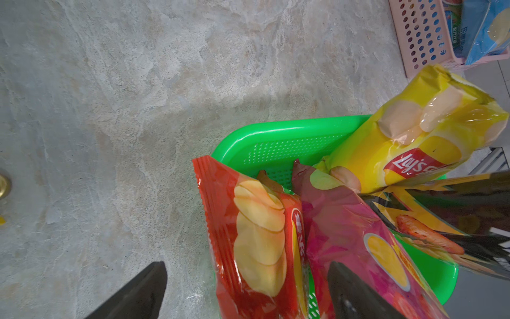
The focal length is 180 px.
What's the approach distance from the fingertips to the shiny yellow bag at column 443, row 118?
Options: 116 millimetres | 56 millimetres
116 millimetres
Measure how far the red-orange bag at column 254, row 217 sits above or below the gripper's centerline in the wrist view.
up: 19 millimetres
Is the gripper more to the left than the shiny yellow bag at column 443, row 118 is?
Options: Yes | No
Yes
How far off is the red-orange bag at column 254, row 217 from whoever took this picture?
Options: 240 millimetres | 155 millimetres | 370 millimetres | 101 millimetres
101 millimetres
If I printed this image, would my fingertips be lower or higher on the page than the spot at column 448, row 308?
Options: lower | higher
higher
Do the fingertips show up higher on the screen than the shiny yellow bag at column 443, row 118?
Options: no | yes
no
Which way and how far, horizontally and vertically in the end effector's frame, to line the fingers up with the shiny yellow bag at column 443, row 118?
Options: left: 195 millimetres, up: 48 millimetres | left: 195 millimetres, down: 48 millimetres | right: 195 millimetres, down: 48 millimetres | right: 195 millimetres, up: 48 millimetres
right: 195 millimetres, up: 48 millimetres
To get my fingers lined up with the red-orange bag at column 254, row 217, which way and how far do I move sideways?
right: 3 millimetres
